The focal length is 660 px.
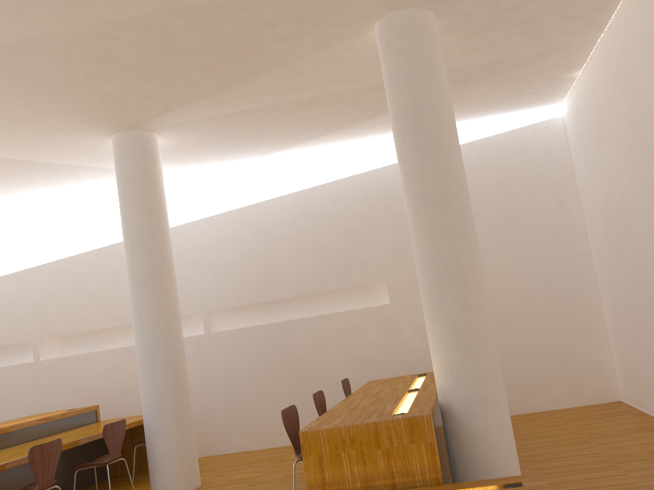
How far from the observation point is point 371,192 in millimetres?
7568

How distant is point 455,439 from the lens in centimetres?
406

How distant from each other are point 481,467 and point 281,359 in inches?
152

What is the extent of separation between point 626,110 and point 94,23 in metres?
3.85

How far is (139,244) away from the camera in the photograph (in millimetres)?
5979

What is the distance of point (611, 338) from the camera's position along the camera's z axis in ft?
22.3

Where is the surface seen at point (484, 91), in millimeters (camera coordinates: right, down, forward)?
(1504, -1472, 6306)

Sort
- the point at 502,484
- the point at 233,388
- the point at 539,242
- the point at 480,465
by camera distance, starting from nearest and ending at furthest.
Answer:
the point at 502,484 → the point at 480,465 → the point at 539,242 → the point at 233,388

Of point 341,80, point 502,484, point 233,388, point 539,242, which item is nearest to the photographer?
point 502,484

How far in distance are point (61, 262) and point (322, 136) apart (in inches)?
145

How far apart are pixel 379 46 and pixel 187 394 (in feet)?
11.3

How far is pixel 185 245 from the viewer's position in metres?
7.93

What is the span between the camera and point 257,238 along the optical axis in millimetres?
7767

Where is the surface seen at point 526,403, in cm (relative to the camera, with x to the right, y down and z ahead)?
(213, 169, 699)

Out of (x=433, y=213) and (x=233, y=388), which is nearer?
(x=433, y=213)

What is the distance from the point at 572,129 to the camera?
22.7 ft

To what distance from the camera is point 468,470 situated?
399 cm

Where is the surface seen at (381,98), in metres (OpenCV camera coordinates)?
(0.51, -1.35, 6.12)

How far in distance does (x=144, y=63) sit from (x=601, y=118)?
12.6ft

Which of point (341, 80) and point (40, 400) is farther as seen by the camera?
point (40, 400)

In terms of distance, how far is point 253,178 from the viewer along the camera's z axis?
799 cm

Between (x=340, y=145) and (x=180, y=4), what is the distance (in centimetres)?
359

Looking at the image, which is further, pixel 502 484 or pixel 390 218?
pixel 390 218
